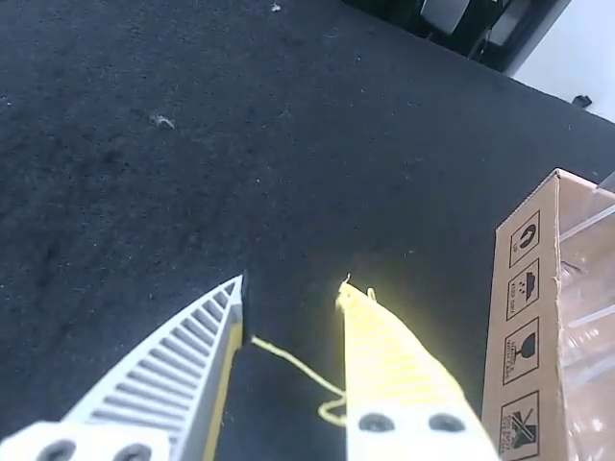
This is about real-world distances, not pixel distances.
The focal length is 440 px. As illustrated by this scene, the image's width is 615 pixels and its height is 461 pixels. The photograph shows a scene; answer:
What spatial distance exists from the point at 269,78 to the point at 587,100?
1296 millimetres

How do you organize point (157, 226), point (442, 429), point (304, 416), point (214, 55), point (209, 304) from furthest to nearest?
point (214, 55) → point (157, 226) → point (304, 416) → point (209, 304) → point (442, 429)

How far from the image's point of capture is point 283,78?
305mm

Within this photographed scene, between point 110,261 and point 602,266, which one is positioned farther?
point 602,266

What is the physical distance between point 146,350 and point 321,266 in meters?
0.129

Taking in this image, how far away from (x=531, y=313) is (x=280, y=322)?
108 mm

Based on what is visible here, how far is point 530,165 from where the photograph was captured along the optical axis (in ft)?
1.026

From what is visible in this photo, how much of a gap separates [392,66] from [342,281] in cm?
21.2

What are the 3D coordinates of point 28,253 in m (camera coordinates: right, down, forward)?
(-0.113, 0.012, 0.185)

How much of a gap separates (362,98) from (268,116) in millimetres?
78

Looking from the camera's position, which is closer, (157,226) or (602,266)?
(157,226)

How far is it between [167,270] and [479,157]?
0.733 feet

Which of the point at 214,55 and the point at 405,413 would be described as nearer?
the point at 405,413

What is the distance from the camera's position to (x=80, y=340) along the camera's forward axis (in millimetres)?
169

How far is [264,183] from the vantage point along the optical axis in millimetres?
241

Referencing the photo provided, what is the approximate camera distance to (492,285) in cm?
23.5

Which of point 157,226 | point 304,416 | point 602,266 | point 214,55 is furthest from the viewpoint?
point 214,55

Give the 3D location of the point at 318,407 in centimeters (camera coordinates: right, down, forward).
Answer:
(0.9, 7.3, 17.5)

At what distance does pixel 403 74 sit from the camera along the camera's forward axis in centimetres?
34.6

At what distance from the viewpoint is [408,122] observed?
0.308m

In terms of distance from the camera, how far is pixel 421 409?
0.265ft

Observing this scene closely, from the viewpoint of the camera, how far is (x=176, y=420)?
0.264 feet

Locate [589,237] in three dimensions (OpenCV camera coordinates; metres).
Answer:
(0.158, 0.007, 0.235)
